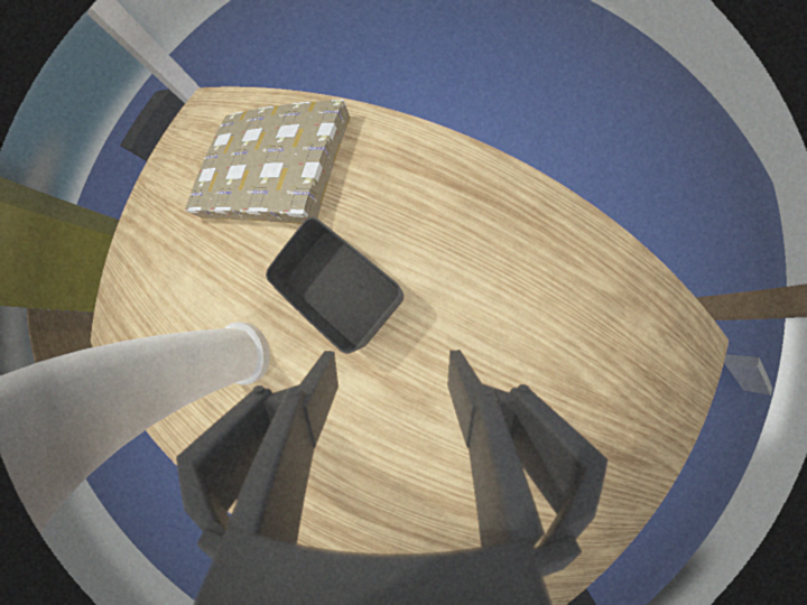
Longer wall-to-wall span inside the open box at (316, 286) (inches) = 5.5
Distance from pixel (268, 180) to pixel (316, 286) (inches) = 6.5
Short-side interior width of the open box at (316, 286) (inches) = 3.5
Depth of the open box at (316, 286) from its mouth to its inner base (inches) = 2.2
